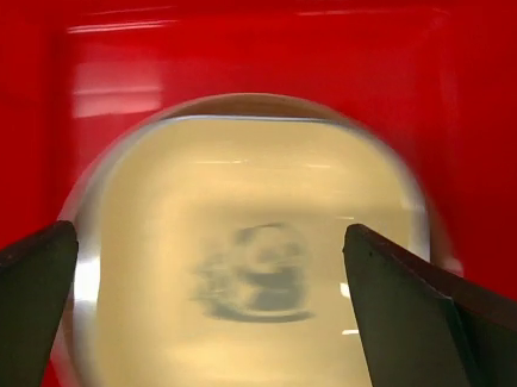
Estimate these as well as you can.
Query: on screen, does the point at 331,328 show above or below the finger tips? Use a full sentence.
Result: The point at 331,328 appears below the finger tips in the photo.
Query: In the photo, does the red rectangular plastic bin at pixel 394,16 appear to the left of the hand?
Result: no
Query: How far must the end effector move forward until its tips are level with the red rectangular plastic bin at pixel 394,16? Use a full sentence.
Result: Measured along the approach axis, the fingertips are short of the red rectangular plastic bin at pixel 394,16 by 17.7 cm.
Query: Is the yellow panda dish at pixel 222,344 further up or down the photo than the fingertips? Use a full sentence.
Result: The yellow panda dish at pixel 222,344 is further down in the photo.
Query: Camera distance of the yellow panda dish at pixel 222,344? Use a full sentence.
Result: The range from the camera to the yellow panda dish at pixel 222,344 is 21.5 cm.
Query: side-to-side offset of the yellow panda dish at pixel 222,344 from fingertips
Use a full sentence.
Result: The arm's lateral step to align the jaws with the yellow panda dish at pixel 222,344 is 0.4 cm right.
